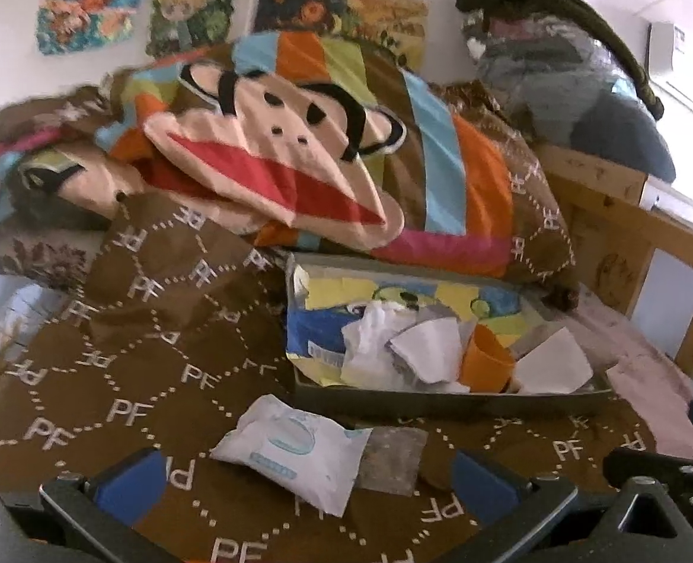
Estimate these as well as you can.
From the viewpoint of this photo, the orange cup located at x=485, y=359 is 16.6in away.
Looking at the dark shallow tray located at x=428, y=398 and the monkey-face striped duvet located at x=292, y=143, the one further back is the monkey-face striped duvet.
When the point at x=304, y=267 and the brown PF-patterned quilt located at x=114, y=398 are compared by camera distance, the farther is the point at x=304, y=267.
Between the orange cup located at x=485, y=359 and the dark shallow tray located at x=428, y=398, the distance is 3.0in.
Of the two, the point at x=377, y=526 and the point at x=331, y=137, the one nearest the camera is the point at x=377, y=526.
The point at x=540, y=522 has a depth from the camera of 2.7in.
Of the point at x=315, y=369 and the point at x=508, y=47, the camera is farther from the point at x=508, y=47.
